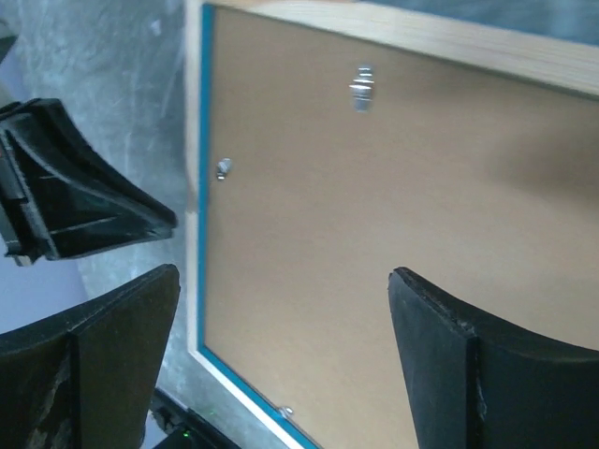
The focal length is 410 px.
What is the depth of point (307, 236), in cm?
27.5
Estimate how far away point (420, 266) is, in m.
0.23
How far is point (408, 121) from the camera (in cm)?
20.2
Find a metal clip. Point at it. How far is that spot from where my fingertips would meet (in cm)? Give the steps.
Where the fingertips would meet: at (283, 273), depth ≈ 14.9 cm
Metal clip: at (362, 84), depth ≈ 21.1 cm
Forward = object depth - fingertip depth = 21.1 - 14.9 = 6.2 cm
Right of the fingertips ≈ 3.9 cm
Down from the fingertips ≈ -9.1 cm
Distance = √(forward² + right² + down²) = √(6.2² + 3.9² + (-9.1)²) = 11.7 cm
